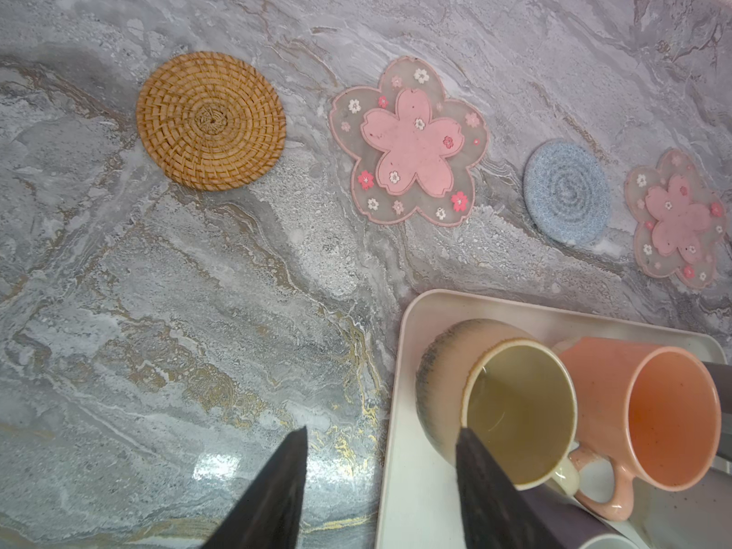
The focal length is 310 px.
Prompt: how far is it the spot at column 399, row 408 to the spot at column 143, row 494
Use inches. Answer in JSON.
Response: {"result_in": 7.6}

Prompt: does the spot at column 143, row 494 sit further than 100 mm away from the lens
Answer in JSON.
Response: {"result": true}

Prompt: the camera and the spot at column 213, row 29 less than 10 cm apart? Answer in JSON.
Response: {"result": false}

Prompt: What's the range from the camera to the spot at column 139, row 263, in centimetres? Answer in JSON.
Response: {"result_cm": 23.9}

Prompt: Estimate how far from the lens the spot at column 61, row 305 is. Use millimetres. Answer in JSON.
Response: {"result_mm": 228}

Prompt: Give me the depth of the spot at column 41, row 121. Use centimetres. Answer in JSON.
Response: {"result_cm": 23.4}

